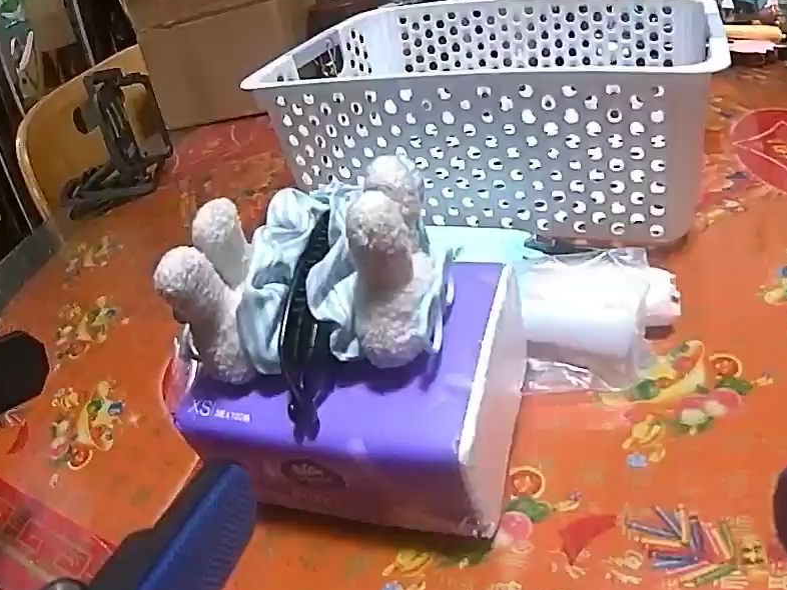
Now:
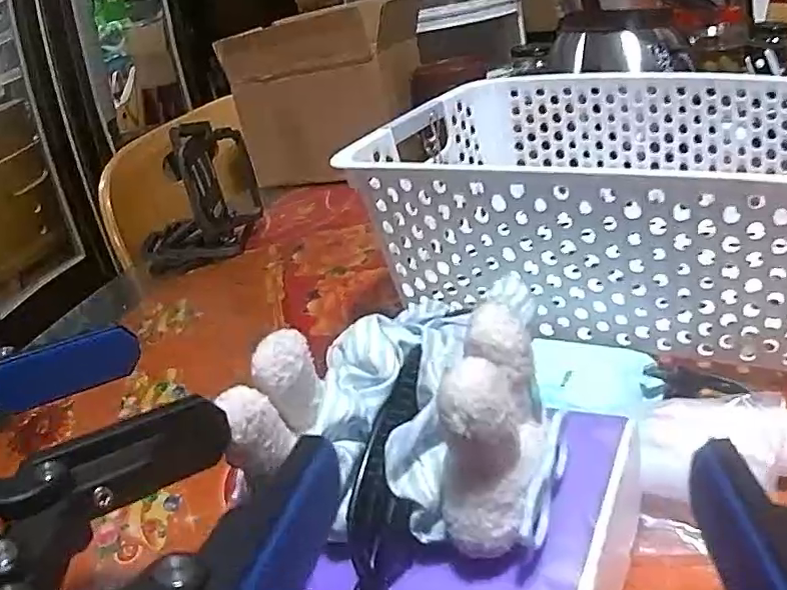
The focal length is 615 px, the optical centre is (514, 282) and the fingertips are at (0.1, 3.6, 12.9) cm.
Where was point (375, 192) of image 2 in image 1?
[282, 109]
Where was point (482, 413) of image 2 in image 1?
[381, 227]
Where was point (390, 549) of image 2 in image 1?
[315, 375]
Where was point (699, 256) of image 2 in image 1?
[567, 141]
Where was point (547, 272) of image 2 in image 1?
[435, 165]
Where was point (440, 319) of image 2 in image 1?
[343, 189]
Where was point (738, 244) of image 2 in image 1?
[600, 127]
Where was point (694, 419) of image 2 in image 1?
[568, 272]
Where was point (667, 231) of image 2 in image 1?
[537, 120]
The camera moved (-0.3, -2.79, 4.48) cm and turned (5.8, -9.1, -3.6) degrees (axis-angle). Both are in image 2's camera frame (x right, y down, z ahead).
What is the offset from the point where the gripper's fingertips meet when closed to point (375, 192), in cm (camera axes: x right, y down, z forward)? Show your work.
Same point in image 1: (282, 109)
Lens distortion: too large to triangulate
Depth ≈ 34.7 cm
Right of the camera ≈ -8.0 cm
Down from the camera ≈ -5.2 cm
From the fingertips = (right, down, depth) - fingertips = (-8.0, -5.2, 34.7) - (0.1, 3.6, 12.9) = (-8.1, -8.8, 21.8) cm
Between the fingers? no
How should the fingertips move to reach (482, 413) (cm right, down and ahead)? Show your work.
Same point in image 1: (381, 227)
Lens distortion: small
With the camera's turn undone = (381, 227) rotated by (-5.8, 9.1, 3.6) degrees = (483, 285)
Shift in y = 285 - 413 = -128 px
Pixels from centre = 285 - 282 = 3 px
Depth = (focal length · move down - pixels from centre · move ahead) / shift = (615 · (-2.79) - 3 · 4.48) / (-128) = (-1715.85 - 13.44) / (-128) = -1729.29 / (-128) = 13.5 cm
Right of the camera = (x - centre x) · depth / focal length = (482 - 514) · 13.5 / 615 = -0.7 cm
Down from the camera = (y - centre y) · depth / focal length = (413 - 282) · 13.5 / 615 = 2.9 cm
From the fingertips = (right, down, depth) - fingertips = (-0.7, 2.9, 13.5) - (0.1, 3.6, 12.9) = (-0.8, -0.7, 0.6) cm
Between the fingers? maybe
